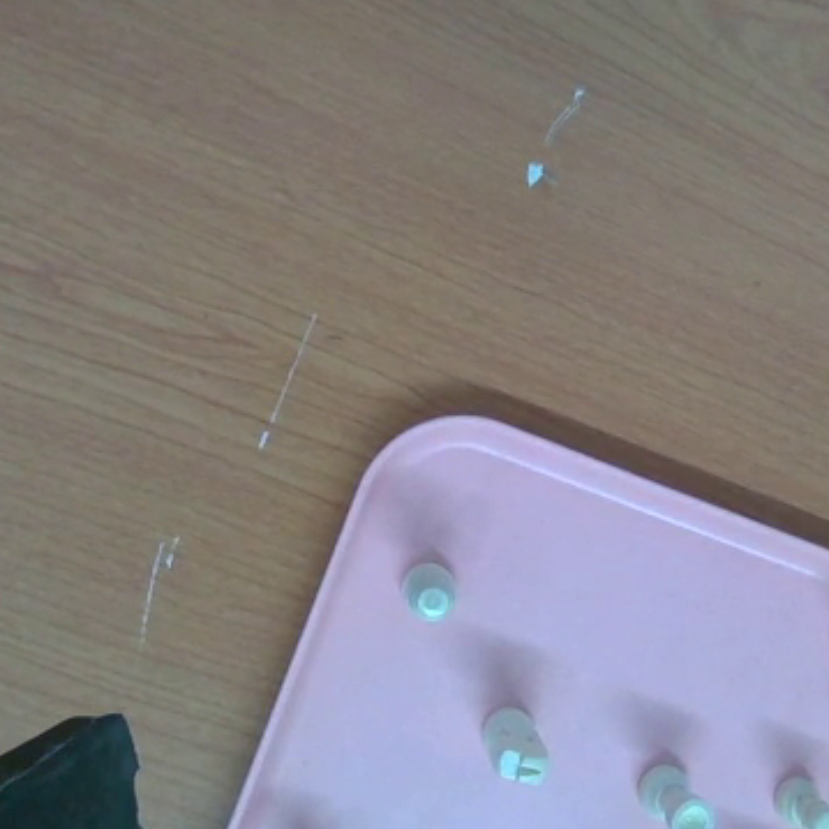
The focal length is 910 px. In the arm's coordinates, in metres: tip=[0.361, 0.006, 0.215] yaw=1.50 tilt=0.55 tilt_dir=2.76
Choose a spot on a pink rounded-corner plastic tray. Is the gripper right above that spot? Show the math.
Pink rounded-corner plastic tray: at (661, 629)
Going straight down, the gripper lands at: (441, 609)
Error right in the image ≈ 0.073 m
Error up in the image ≈ -0.008 m
Image right, in the arm's axes = (cos(yaw), sin(yaw)) = (cos(1.50), sin(1.50)) = (0.071, 0.997)
Image up, in the arm's axes = (-sin(yaw), cos(yaw)) = (-0.997, 0.071)
Move = error right × image right + error up × image up = 0.073 × (0.071, 0.997) + (-0.008) × (-0.997, 0.071) = (0.013, 0.072) m
New position = tip + move = (0.361, 0.006) + (0.013, 0.072) = (0.374, 0.078) m
Distance to move = √(0.013² + 0.072²) = 0.073 m
Lined up (within 0.02 m)? 0.073 ≥ 0.02, so no
